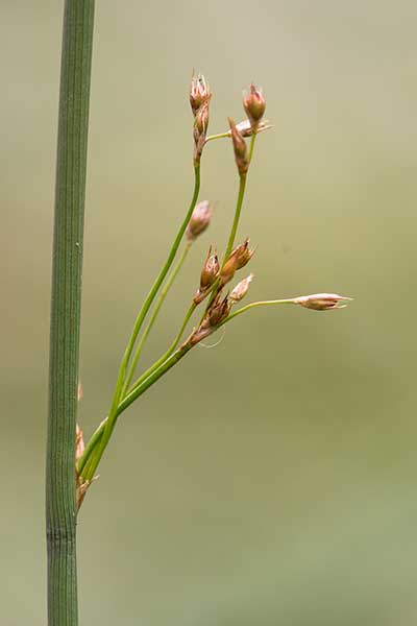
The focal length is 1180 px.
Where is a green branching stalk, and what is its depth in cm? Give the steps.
Pixel: (141, 320)
Opposite edges: (97, 464), (199, 164)
Size in pixels = √((199 - 97)² + (464 - 164)²) = 317 px
True size ≈ 2.2 cm
Distance = focal length · true size / size in pixels = 1180 · 2.2 / 317 = 8.2 cm
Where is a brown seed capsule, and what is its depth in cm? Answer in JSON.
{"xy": [322, 302], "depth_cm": 8.2}
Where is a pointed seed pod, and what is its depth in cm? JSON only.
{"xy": [207, 275], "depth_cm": 7.8}
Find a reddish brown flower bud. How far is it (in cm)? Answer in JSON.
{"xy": [239, 148], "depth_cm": 7.6}
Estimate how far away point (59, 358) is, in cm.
7.7
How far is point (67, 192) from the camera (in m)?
0.07
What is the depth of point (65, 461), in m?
0.08
